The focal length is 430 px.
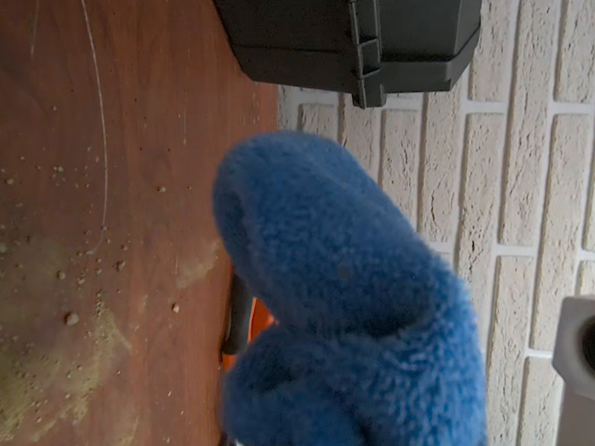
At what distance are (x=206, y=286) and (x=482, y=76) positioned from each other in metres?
0.327

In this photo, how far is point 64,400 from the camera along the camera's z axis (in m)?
0.216

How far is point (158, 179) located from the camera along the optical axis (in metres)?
0.268

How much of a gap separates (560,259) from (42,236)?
0.449m

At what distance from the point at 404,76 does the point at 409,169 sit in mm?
168

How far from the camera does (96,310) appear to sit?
230 millimetres

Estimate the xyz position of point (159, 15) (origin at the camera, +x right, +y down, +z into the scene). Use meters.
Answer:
(-0.070, -0.104, 0.255)

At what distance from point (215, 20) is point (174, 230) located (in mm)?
135

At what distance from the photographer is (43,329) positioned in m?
0.203

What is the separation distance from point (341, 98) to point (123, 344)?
32.1cm

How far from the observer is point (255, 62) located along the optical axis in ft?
1.124

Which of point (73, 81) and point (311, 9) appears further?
point (311, 9)

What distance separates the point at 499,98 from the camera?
0.418 m

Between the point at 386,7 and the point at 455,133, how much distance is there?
0.212m

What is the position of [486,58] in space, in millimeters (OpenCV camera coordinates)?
(196, -161, 415)

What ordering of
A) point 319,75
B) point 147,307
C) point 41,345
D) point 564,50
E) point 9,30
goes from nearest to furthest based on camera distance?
point 9,30
point 41,345
point 147,307
point 319,75
point 564,50

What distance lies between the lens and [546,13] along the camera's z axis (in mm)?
391

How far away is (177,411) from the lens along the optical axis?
1.009 feet

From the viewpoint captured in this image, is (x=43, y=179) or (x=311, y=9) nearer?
(x=43, y=179)

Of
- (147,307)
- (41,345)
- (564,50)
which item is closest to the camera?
(41,345)

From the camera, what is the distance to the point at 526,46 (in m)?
0.402

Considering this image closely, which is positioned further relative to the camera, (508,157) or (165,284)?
(508,157)

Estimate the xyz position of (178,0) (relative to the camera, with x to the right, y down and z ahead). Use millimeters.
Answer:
(-64, -120, 270)
